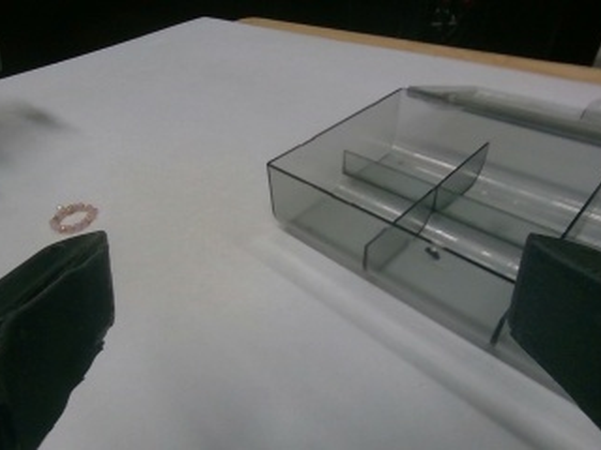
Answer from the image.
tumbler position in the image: Not found
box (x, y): <472, 216>
